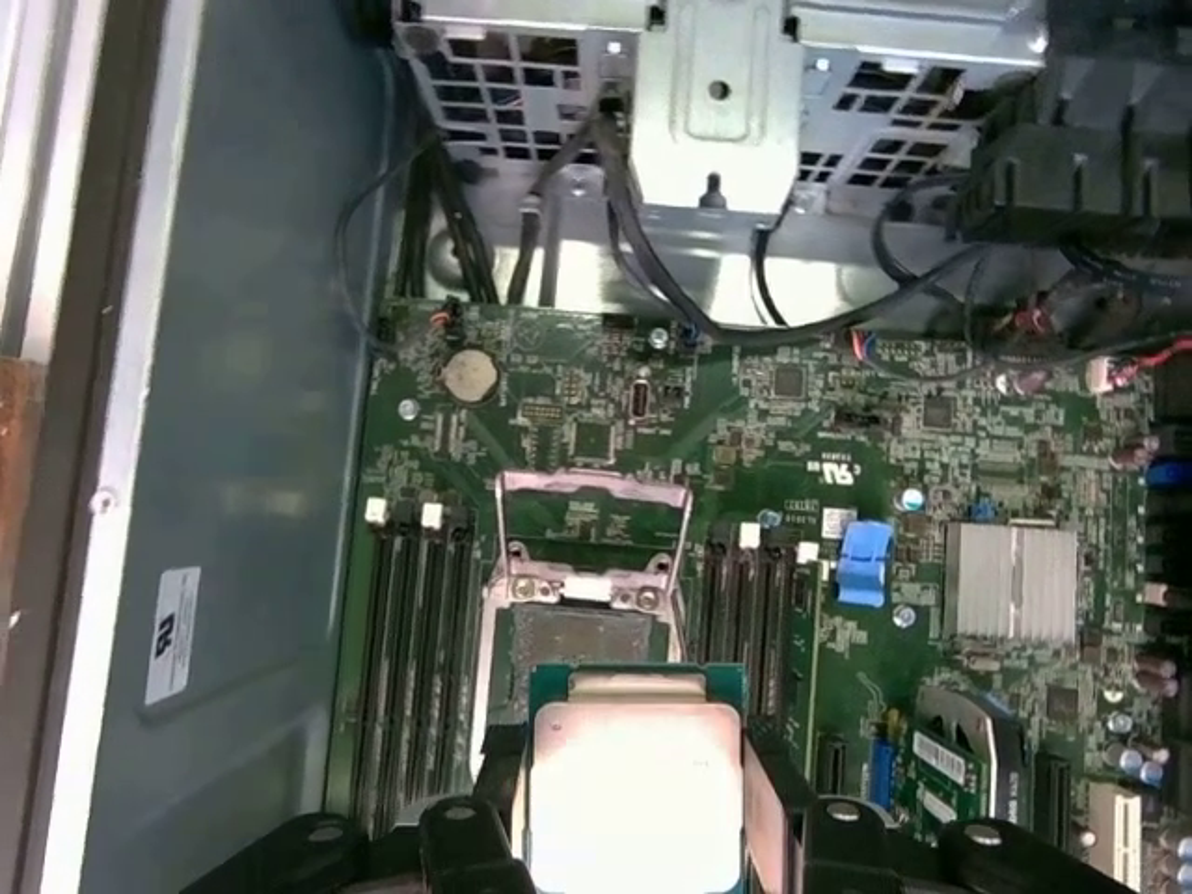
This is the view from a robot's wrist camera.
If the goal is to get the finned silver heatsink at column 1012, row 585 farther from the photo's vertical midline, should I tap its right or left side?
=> left
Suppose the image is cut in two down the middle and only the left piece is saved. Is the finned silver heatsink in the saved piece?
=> no
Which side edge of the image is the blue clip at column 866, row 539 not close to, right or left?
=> left
